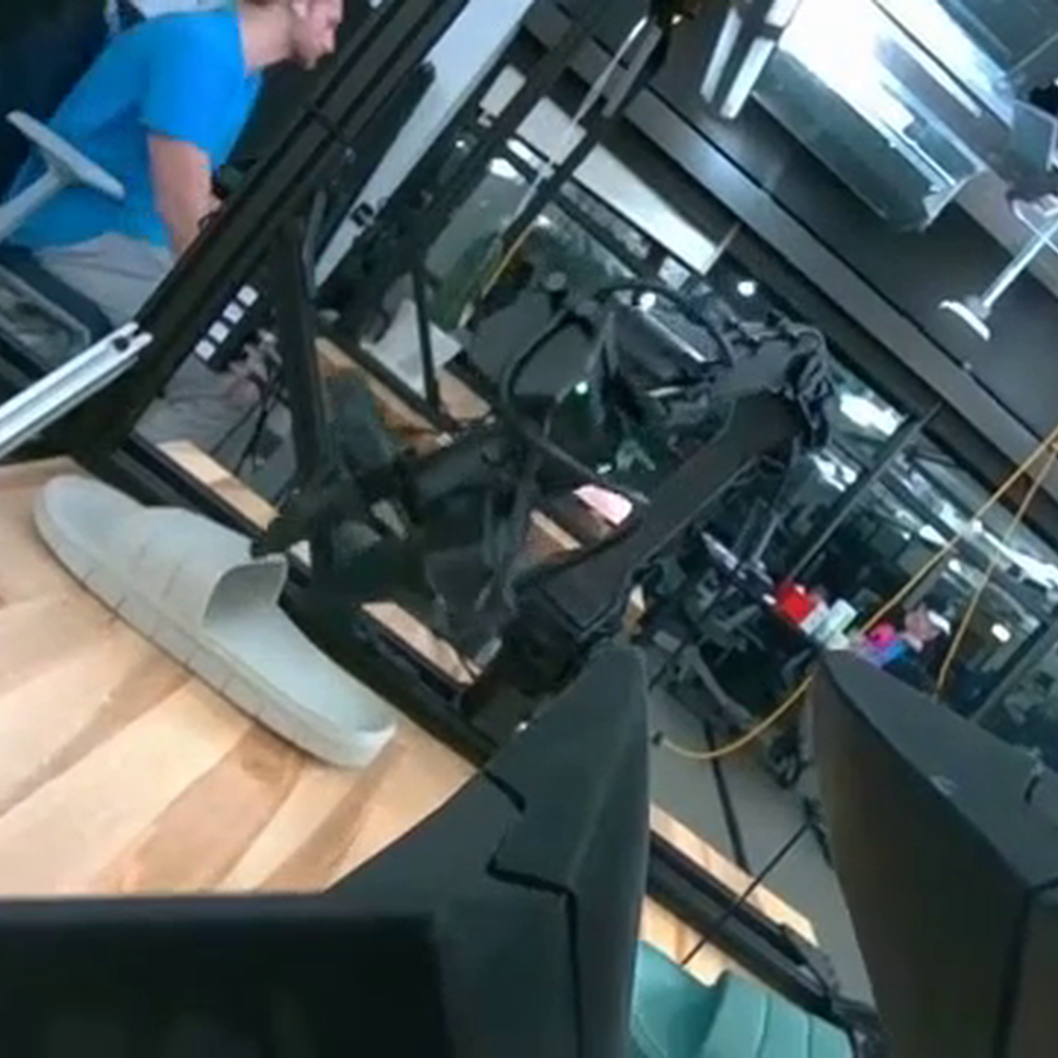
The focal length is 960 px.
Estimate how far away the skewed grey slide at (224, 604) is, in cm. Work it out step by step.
Actual size ≈ 26.5 cm
Opposite edges: (61, 478), (393, 736)
Apparent size = √((393 - 61)² + (736 - 478)²) = 420 px
Distance = focal length × actual size / apparent size = 960 × 26.5 / 420 = 60.6 cm
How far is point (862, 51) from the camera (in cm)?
352.6
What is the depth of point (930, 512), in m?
4.518
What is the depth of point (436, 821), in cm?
6.8
